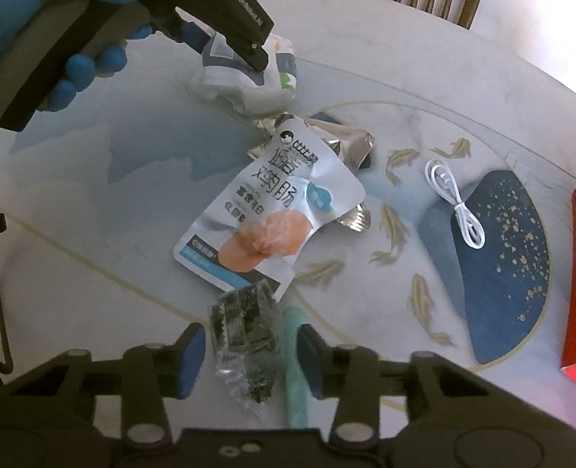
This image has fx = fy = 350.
[INFO] sensor-to-silver sausage pouch seen at [273, 208] distance (centimetres): 21
[INFO] camera-to-point [192, 28] distance (centimetres): 25
[INFO] distance camera to the crumpled pack seen at [250, 82] (centimetres): 26
[INFO] depth reading for point [131, 417] (centimetres): 6
